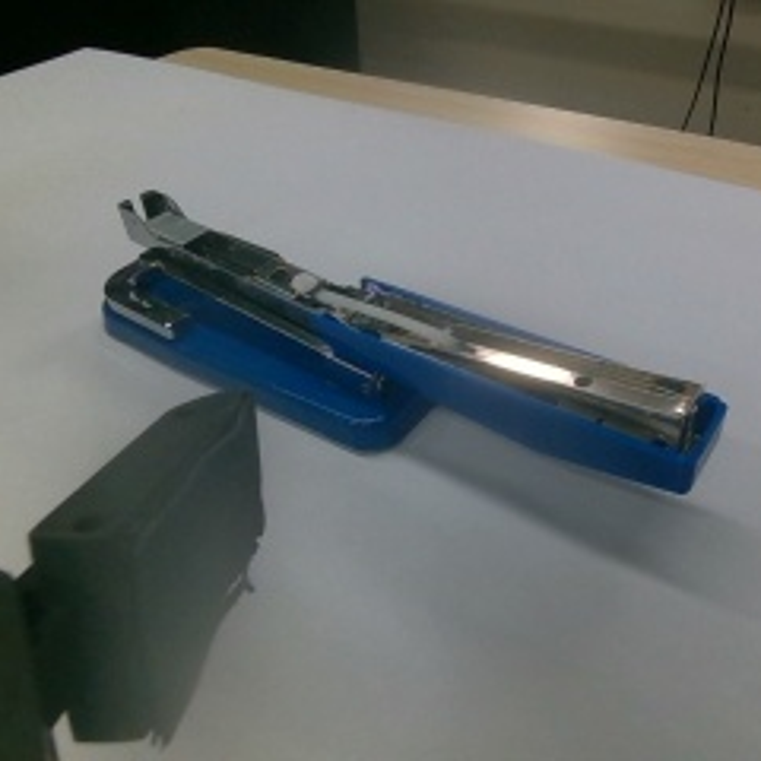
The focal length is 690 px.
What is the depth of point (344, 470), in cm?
19.7
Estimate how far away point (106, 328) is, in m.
0.25
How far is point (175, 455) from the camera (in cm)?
7.9
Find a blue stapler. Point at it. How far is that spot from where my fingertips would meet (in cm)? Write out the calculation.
Where the fingertips would meet: at (519, 419), depth ~ 11.2 cm
Blue stapler: at (347, 356), depth ~ 20.2 cm
Ahead = object depth - fingertip depth = 20.2 - 11.2 = 9.0 cm
Right of the fingertips ~ -4.3 cm
Down from the fingertips ~ -1.3 cm
Straight-line distance = sqrt(ahead**2 + right**2 + down**2) = sqrt(9.0**2 + (-4.3)**2 + (-1.3)**2) = 10.1 cm
